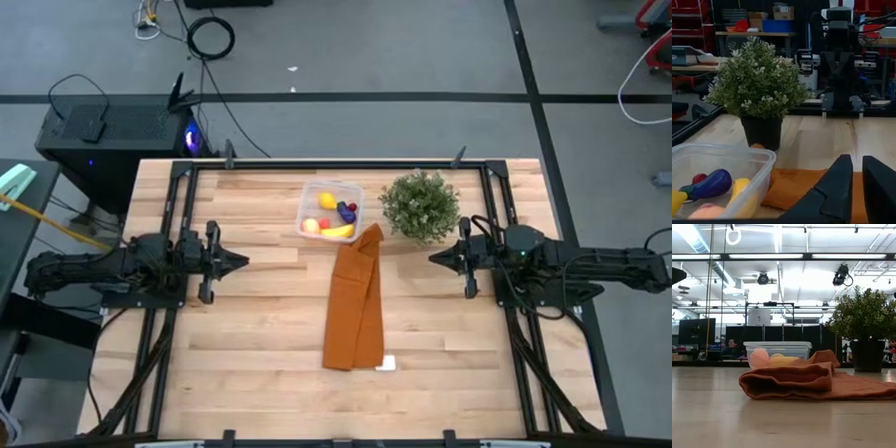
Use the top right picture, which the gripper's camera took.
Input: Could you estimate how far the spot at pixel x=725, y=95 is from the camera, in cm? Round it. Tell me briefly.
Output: The z-distance from the camera to the spot at pixel x=725, y=95 is 47 cm.
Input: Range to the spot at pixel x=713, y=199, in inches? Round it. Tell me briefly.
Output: Looking through the camera, the spot at pixel x=713, y=199 is about 15 in away.
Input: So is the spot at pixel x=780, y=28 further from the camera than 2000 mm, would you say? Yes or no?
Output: Yes
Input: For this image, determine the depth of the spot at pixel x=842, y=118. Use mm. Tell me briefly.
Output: Relative to the camera, the spot at pixel x=842, y=118 sits at a depth of 709 mm.
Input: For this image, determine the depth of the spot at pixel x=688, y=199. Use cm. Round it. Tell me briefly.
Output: In this image, the depth of the spot at pixel x=688, y=199 is roughly 38 cm.
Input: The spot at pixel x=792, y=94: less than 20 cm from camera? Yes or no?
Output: No
